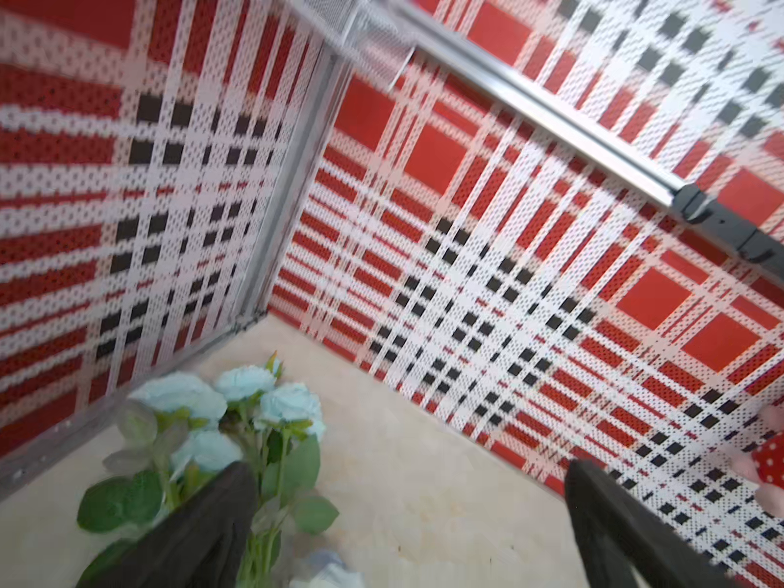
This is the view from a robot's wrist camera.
Q: What distance along the pointing axis separates the jaws from the bouquet? Round it. Tell me briefly.
A: The bouquet is 16 cm ahead.
Q: Tell me how the hand must move, in its own frame, to be at the green leaf at <101, 513>. Round it. Tell me briefly.
A: Should be 25 cm to the left, 18 cm down and 10 cm forward.
Q: Give the horizontal offset in the image from the fingertips to the bouquet. Round it. Tell me briefly.
A: Around 20 cm to the left.
